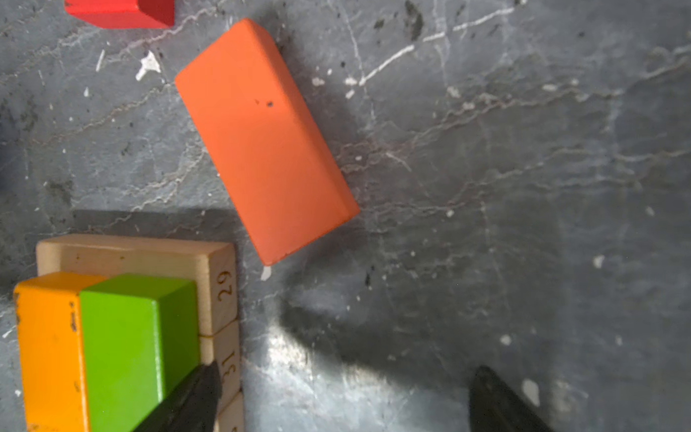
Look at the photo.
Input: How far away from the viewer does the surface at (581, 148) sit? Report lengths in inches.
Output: 3.3 inches
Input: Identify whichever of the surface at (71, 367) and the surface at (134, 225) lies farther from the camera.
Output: the surface at (134, 225)
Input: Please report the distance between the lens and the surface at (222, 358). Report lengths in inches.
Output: 4.4 inches
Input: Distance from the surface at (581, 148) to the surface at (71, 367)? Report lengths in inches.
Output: 6.2 inches
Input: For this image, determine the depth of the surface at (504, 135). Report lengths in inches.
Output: 3.5 inches
